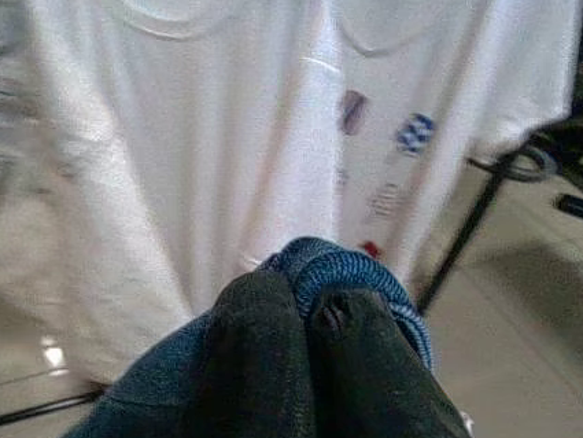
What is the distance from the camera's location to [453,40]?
57.9 centimetres

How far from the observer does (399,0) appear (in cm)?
57.4

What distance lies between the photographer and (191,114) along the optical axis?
19.60 inches

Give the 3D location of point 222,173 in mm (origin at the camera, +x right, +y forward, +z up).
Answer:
(-62, 501, 40)

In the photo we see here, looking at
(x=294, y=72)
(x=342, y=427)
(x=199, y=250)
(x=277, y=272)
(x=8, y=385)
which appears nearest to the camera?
(x=342, y=427)

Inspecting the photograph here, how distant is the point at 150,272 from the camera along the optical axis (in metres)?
0.435

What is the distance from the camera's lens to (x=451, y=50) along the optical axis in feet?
1.915

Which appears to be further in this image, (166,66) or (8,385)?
(8,385)

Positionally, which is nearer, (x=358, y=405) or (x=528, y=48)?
(x=358, y=405)

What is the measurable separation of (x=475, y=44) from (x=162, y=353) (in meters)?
0.547

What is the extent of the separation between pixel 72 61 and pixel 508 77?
1.403 feet

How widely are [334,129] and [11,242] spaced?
0.959 feet

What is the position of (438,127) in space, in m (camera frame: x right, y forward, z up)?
(0.159, 0.627, 0.099)

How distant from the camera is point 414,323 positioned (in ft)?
0.292

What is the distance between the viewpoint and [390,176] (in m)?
0.679

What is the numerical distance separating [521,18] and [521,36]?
17 mm

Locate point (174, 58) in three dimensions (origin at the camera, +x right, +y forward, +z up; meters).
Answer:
(-0.099, 0.479, 0.135)

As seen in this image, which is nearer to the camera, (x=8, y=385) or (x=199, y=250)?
(x=199, y=250)

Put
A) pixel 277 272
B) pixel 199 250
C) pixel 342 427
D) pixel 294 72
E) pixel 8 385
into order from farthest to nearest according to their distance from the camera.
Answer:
pixel 8 385
pixel 199 250
pixel 294 72
pixel 277 272
pixel 342 427

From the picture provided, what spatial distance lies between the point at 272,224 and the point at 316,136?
0.083 m

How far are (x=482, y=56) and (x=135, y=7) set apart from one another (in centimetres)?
33.5

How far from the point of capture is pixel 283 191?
47.0 centimetres

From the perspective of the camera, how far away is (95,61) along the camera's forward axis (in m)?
0.506
